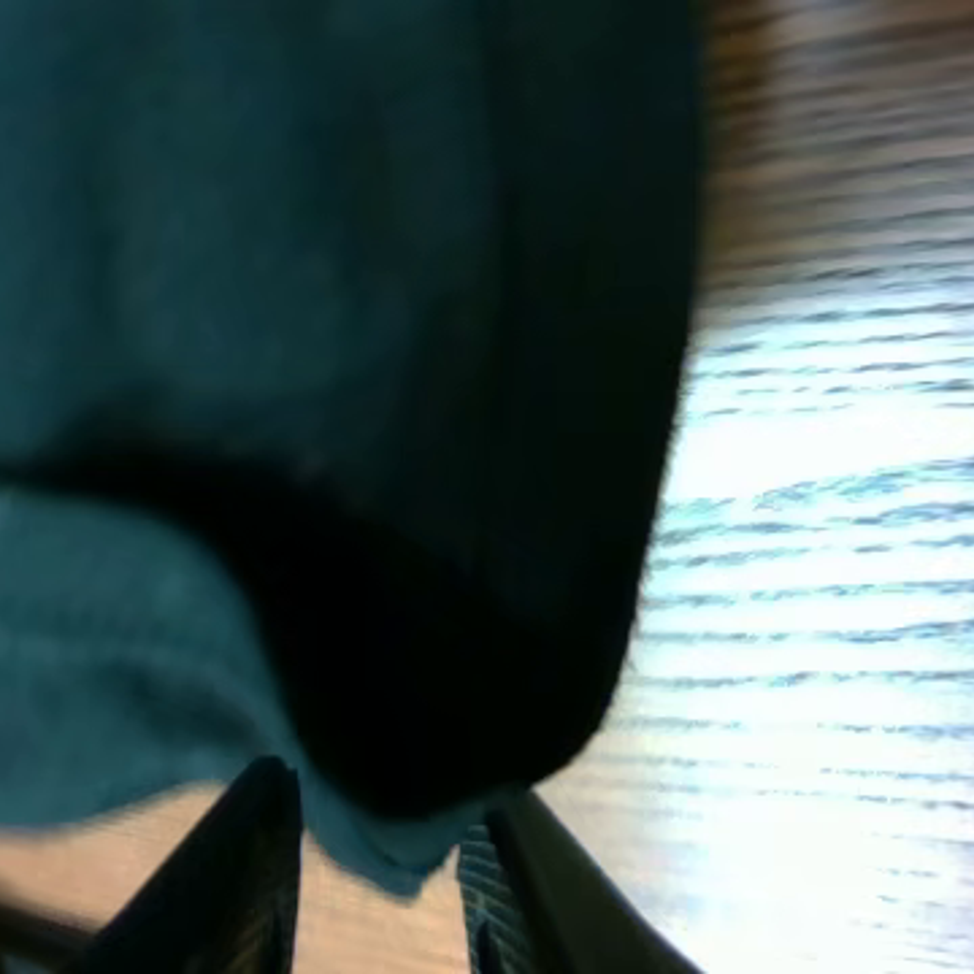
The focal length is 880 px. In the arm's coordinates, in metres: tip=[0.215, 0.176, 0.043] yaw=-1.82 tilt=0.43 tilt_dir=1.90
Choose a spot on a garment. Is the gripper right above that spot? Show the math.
Garment: pixel (104, 326)
Where the gripper would land: (492, 537)
Offset right in the image ≈ -0.063 m
Offset up in the image ≈ 0.023 m
Image right, in the arm's axes = (cos(yaw), sin(yaw)) = (cos(-1.82), sin(-1.82)) = (-0.247, -0.969)
Image up, in the arm's axes = (-sin(yaw), cos(yaw)) = (0.969, -0.247)
Move = offset right × image right + offset up × image up = -0.063 × (-0.247, -0.969) + 0.023 × (0.969, -0.247) = (0.038, 0.055) m
Target = tip + move = (0.215, 0.176) + (0.038, 0.055) = (0.253, 0.231) m
Distance to move = √(0.038² + 0.055²) = 0.067 m
Lined up (within 0.02 m)? 0.067 ≥ 0.02, so no
